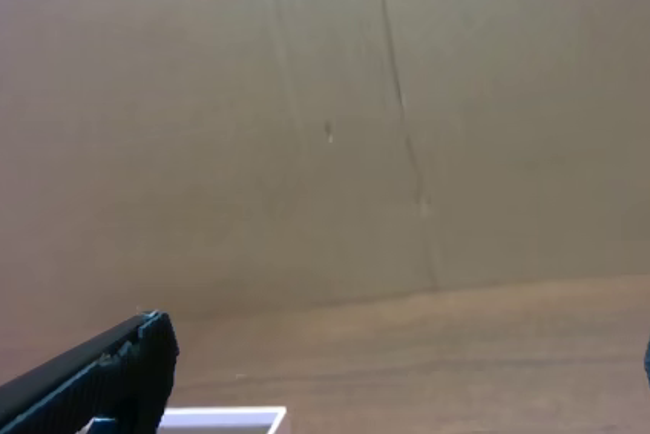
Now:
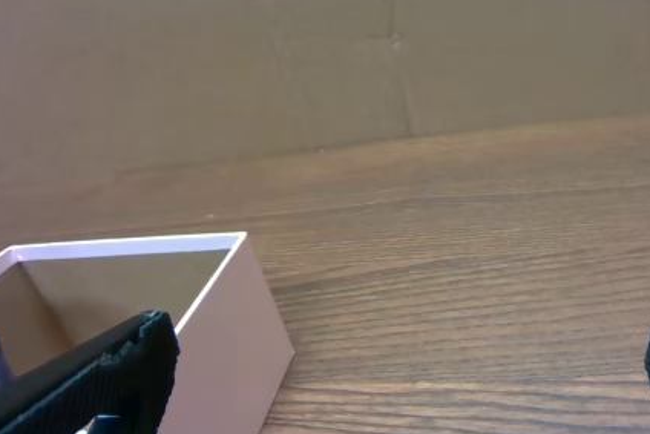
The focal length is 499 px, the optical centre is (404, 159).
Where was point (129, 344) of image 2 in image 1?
on the gripper
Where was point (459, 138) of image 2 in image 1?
[484, 295]
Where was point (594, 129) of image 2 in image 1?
[616, 288]
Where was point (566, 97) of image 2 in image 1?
[587, 255]
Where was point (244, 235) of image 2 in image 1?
[283, 411]
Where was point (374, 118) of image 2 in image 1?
[402, 274]
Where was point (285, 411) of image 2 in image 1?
out of view
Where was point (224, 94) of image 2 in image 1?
[261, 248]
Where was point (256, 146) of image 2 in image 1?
[287, 298]
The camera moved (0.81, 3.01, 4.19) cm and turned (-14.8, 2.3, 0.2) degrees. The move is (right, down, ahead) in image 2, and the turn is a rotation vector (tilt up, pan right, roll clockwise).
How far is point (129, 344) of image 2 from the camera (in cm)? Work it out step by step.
Match in image 1: it moves with the camera, so can't triangulate
Depth ≈ 8.2 cm
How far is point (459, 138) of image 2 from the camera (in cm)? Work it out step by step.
Match in image 1: (484, 295)
Lens distortion: small
With the camera's turn undone = (484, 295) rotated by (14.8, -2.3, -0.2) degrees = (461, 162)
Parallax in y = 162 − 138 = 24 px
Pixels from centre = 162 − 159 = 3 px
Depth = (focal length × move down − pixels from centre × move ahead) / parallax = (499 × 3.01 − 3 × 4.19) / 24 = (1501.99 − 12.57) / 24 = 1489.42 / 24 = 62.1 cm
